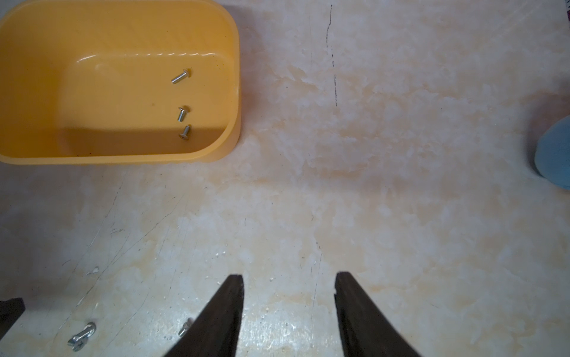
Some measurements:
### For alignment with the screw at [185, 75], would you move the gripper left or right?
It's left for the screw at [185, 75].

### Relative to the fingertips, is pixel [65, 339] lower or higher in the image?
In the image, pixel [65, 339] appears lower than the fingertips.

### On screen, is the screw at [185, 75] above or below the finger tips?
In the frame, the screw at [185, 75] is above the finger tips.

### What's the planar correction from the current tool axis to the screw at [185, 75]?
Move 13.5 cm to the left and 8.1 cm up.

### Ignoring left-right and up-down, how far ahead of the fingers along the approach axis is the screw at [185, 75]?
Close to 22.6 cm.

